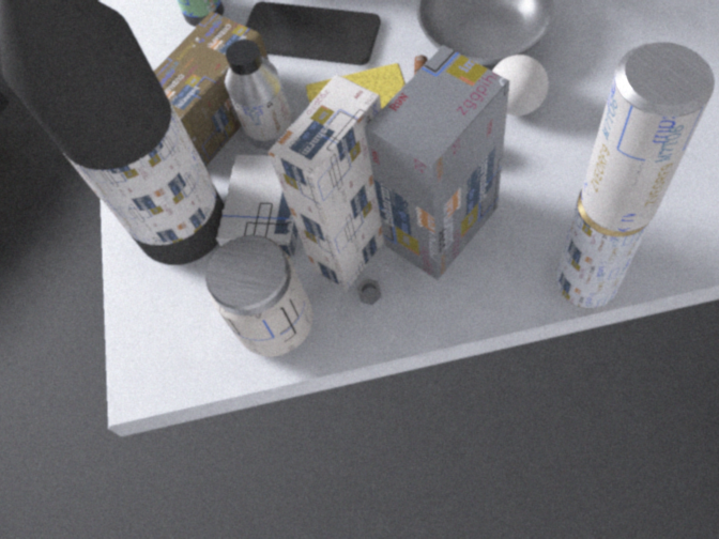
(1) From the camera's point of view, is the bowl at pixel (485, 26) more than 2000 millimetres away?
Solution: no
(2) How far away from the viewer does the box at pixel (439, 158) sit (mm)?
Solution: 497 millimetres
(3) Let me know the depth of the spot at (535, 529). (in mm)
Solution: 1334 millimetres
(4) the depth at the spot at (312, 271) (mm)?
Solution: 669 millimetres
